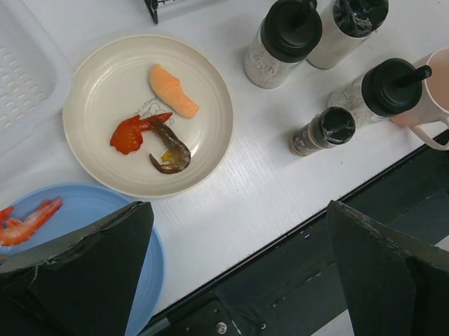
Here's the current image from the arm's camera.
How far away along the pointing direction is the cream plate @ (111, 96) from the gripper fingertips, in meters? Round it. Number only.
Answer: 0.23
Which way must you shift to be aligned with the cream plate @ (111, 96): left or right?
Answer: left
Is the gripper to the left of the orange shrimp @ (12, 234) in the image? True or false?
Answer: false
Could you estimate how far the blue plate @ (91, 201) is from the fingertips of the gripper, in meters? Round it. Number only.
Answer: 0.27
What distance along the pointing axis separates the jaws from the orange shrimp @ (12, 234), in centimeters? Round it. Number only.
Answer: 7
